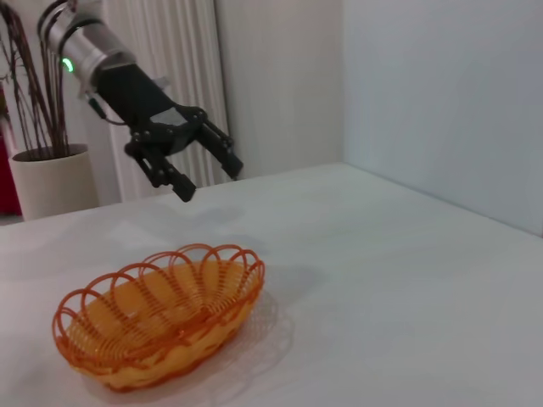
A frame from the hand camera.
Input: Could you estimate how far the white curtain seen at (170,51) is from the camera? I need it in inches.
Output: 64.4 inches.
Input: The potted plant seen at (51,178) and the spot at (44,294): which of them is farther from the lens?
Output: The potted plant seen at (51,178).
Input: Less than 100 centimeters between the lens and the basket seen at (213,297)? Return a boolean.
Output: True
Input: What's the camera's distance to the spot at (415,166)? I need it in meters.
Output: 0.790 meters.
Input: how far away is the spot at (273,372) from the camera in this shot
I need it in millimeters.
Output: 399 millimeters.
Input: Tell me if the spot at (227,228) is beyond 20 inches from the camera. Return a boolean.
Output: True
